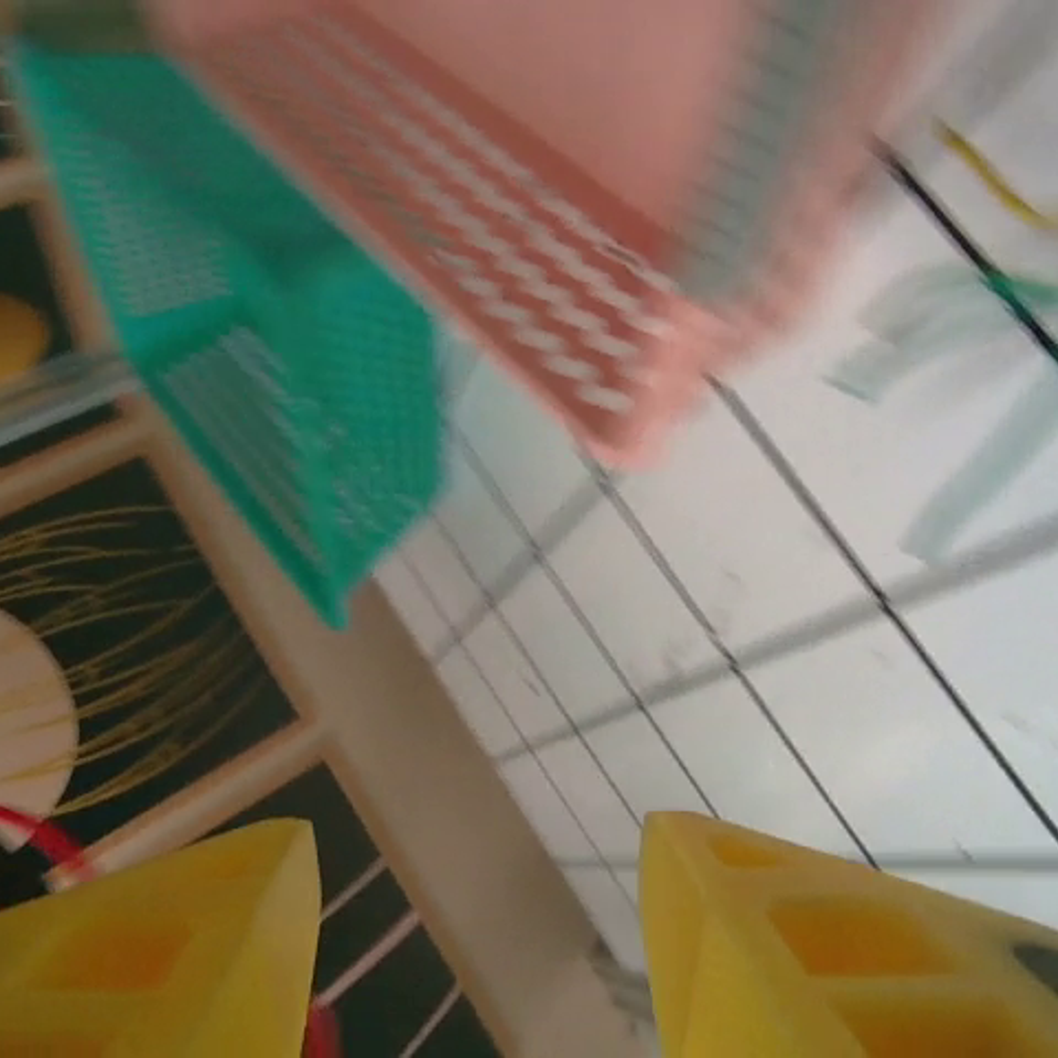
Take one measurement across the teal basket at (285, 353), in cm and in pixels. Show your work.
Actual size: about 33.4 cm
Opposite edges: (50, 51), (415, 518)
Size in pixels = sqrt((415 - 50)^2 + (518 - 51)^2) = 593 px
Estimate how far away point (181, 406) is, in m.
0.66
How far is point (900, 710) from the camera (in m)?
0.31
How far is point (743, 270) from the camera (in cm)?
17.7
